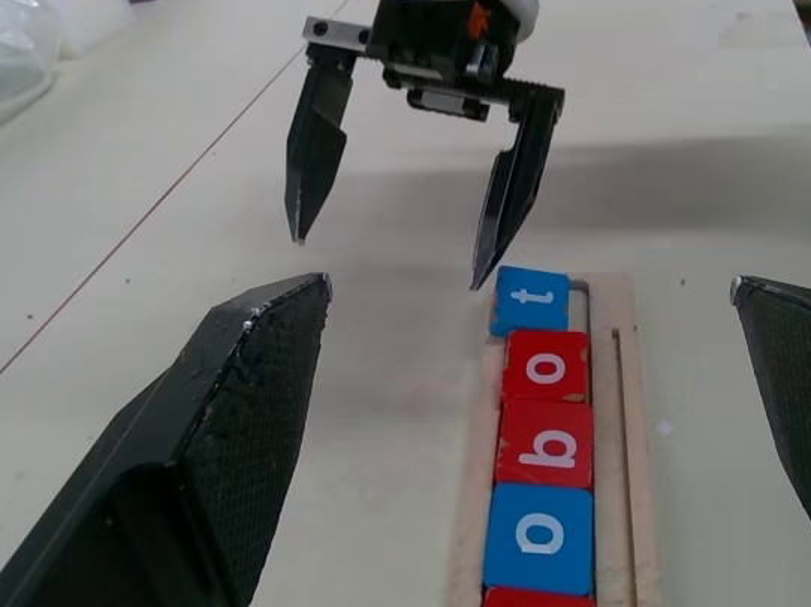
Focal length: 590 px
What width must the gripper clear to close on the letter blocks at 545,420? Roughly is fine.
3 centimetres.

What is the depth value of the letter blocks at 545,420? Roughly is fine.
21 centimetres.

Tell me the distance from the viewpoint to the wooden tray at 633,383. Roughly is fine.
22 centimetres.

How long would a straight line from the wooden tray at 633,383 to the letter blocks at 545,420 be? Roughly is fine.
4 centimetres.

